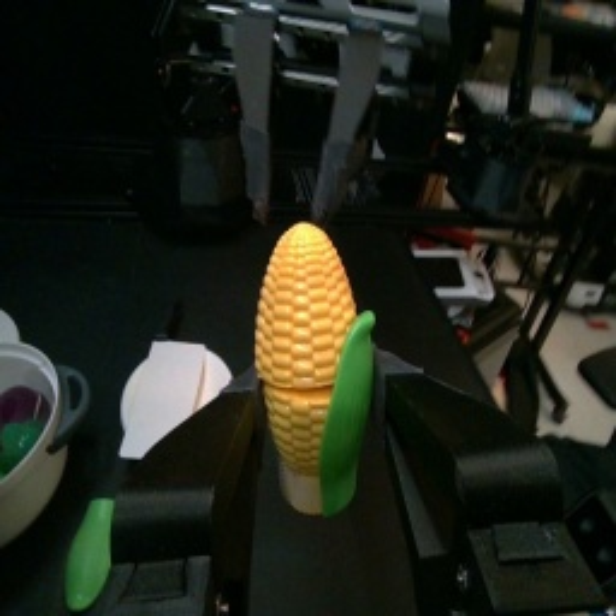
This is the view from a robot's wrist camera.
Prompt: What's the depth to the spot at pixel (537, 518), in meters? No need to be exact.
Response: 0.07

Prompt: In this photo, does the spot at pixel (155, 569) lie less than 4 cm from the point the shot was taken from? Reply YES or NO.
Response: NO.

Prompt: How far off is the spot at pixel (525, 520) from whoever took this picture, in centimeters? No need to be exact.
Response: 7

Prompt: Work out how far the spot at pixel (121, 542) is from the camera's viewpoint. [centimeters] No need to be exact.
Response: 7

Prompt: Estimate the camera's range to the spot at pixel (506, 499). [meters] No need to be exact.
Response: 0.07

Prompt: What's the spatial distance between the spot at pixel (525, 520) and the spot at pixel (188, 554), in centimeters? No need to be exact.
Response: 6

